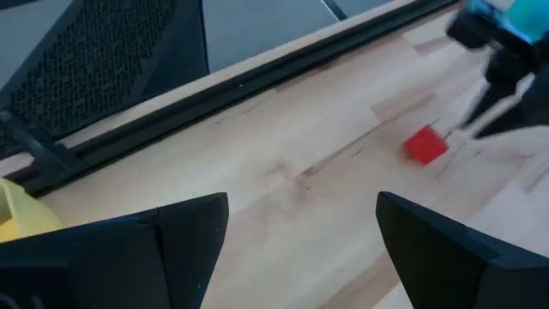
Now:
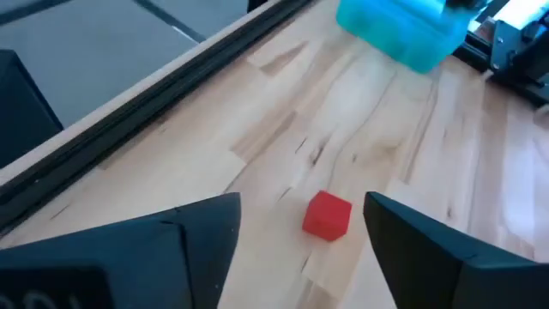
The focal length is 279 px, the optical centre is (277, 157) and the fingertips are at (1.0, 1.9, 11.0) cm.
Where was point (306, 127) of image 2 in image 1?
[440, 110]
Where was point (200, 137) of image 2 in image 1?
[349, 90]
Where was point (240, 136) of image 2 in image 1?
[382, 99]
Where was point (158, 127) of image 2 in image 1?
[321, 72]
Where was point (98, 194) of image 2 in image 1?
[271, 107]
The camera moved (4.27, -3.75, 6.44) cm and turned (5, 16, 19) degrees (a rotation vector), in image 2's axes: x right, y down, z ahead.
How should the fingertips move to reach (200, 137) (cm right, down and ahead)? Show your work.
Match in image 1: (349, 90)
Lens distortion: small
With the camera's turn undone = (349, 90) rotated by (-5, -16, -19) degrees = (250, 110)
Parallax in x = 250 - 200 = 50 px
Pixels from centre = 250 - 277 = -27 px
Depth = (focal length * move right - pixels from centre * move ahead) / parallax = (279 * 4.27 - (-27) * 6.44) / 50 = (1191.33 - (-173.88)) / 50 = 1365.21 / 50 = 27.3 cm
Right of the camera = (x - centre x) * depth / focal length = (200 - 277) * 27.3 / 279 = -7.5 cm
Down from the camera = (y - centre y) * depth / focal length = (137 - 157) * 27.3 / 279 = -2.0 cm
From the fingertips = (right, down, depth) - fingertips = (-7.5, -2.0, 27.3) - (1.0, 1.9, 11.0) = (-8.5, -3.9, 16.3) cm
Between the fingers? no
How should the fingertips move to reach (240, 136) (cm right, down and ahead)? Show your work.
Match in image 1: (382, 99)
Lens distortion: small
With the camera's turn undone = (382, 99) rotated by (-5, -16, -19) degrees = (281, 110)
Parallax in x = 281 - 240 = 41 px
Pixels from centre = 281 - 277 = 4 px
Depth = (focal length * move right - pixels from centre * move ahead) / parallax = (279 * 4.27 - 4 * 6.44) / 41 = (1191.33 - 25.76) / 41 = 1165.57 / 41 = 28.4 cm
Right of the camera = (x - centre x) * depth / focal length = (240 - 277) * 28.4 / 279 = -3.8 cm
Down from the camera = (y - centre y) * depth / focal length = (136 - 157) * 28.4 / 279 = -2.1 cm
From the fingertips = (right, down, depth) - fingertips = (-3.8, -2.1, 28.4) - (1.0, 1.9, 11.0) = (-4.8, -4.0, 17.4) cm
Between the fingers? no
